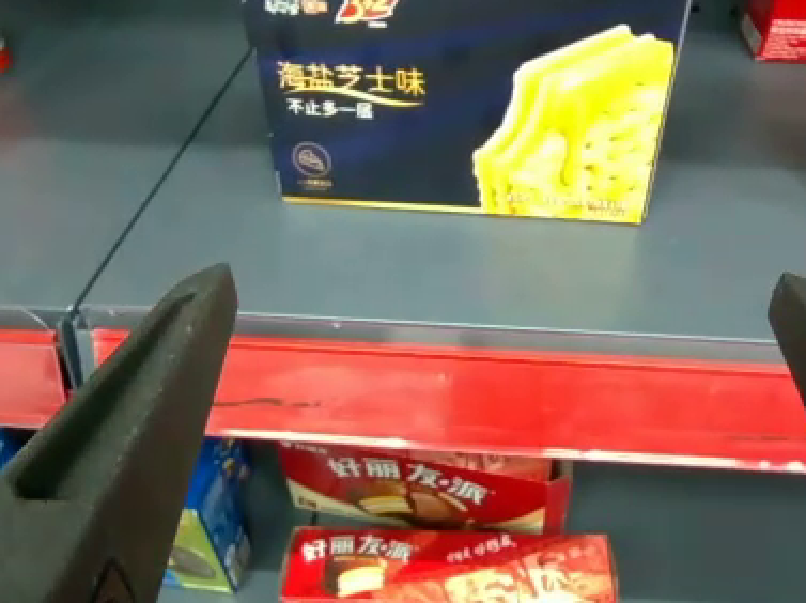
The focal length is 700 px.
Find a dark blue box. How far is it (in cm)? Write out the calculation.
Location: (462, 75)
Edges: (257, 55), (671, 80)
Size in pixels = sqrt((671 - 257)^2 + (80 - 55)^2) = 415 px
Real size ≈ 15.9 cm
Depth = focal length * real size / size in pixels = 700 * 15.9 / 415 = 26.8 cm
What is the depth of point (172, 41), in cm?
44.8
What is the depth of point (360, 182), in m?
0.305
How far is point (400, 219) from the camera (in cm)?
31.0
